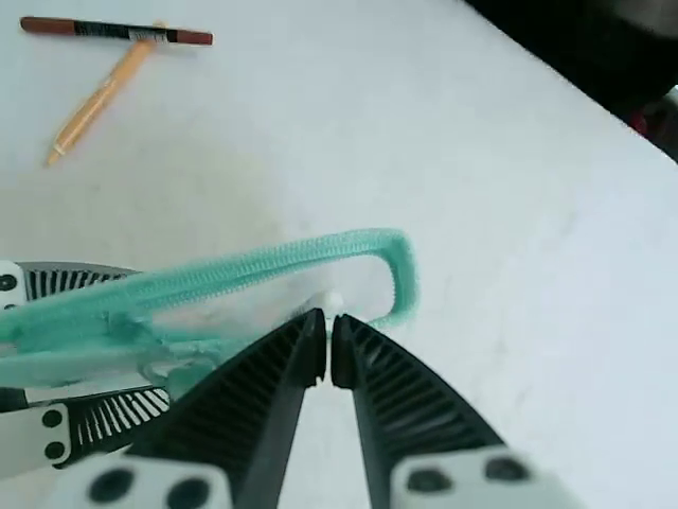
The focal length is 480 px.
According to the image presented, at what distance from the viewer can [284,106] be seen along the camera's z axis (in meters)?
0.385

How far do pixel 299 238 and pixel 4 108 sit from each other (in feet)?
0.745

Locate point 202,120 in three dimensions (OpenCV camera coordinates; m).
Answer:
(-0.112, -0.103, 0.367)

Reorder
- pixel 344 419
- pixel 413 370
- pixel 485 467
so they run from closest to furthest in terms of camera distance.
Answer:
1. pixel 485 467
2. pixel 413 370
3. pixel 344 419

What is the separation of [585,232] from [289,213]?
0.253m

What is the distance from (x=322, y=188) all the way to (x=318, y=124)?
55mm

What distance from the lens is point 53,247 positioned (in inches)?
12.62

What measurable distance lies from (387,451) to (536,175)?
38.3 cm

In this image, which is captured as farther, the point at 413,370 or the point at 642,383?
the point at 642,383

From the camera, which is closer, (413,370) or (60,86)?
(413,370)

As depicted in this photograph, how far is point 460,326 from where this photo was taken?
36.8 centimetres

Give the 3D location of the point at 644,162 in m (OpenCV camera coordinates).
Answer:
(0.273, -0.085, 0.444)

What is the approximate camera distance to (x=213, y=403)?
9.8 cm

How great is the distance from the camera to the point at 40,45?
1.163ft

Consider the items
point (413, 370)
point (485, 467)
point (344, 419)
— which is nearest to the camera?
point (485, 467)

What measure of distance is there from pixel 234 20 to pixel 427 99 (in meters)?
0.173

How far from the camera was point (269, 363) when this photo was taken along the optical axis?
0.113m

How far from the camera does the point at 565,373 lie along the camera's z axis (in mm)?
376

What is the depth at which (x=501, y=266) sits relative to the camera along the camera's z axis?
388 millimetres

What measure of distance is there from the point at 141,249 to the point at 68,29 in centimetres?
17.8

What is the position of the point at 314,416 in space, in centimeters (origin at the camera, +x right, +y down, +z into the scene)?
(-2.4, 11.0, 32.8)

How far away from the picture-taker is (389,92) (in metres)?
0.409

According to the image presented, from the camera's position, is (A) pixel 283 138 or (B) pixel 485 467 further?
(A) pixel 283 138
